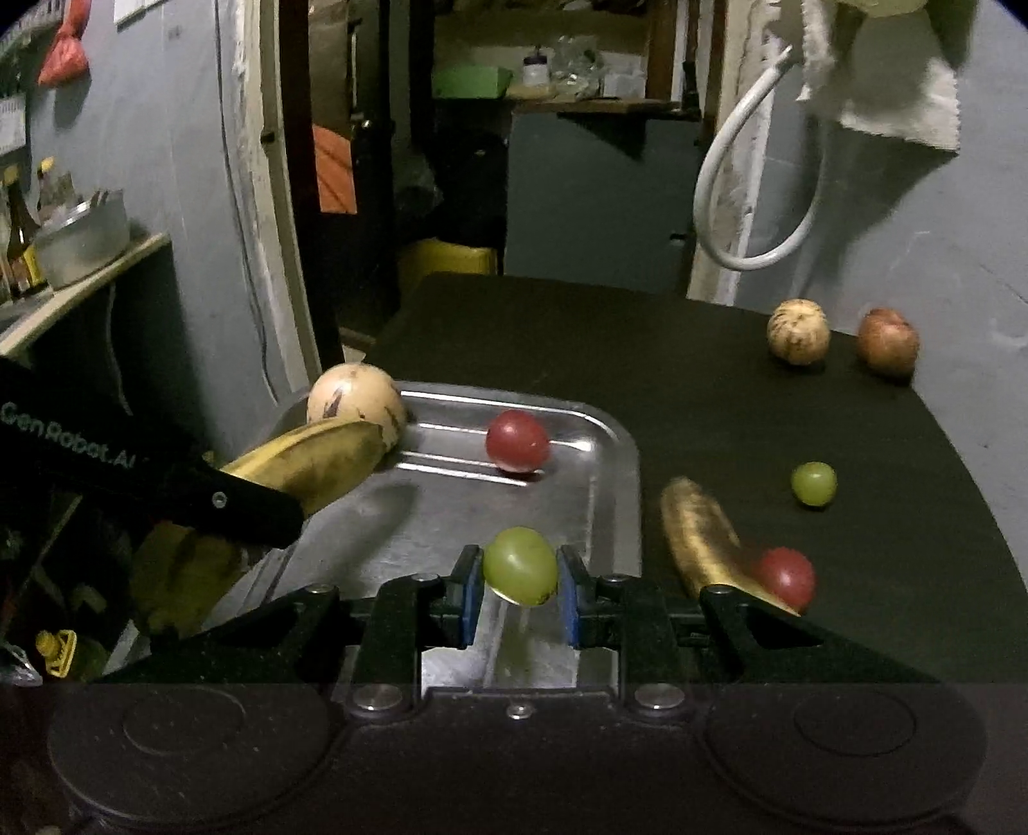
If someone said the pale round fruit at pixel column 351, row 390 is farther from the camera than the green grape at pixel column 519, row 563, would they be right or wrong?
right
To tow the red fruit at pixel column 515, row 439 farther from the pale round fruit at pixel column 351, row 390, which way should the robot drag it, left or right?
right
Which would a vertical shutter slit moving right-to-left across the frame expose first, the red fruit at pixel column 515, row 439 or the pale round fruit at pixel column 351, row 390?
the red fruit
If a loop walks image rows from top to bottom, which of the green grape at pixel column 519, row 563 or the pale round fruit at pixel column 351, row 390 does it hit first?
the pale round fruit
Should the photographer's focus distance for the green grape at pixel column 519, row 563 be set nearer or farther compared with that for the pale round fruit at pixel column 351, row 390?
nearer
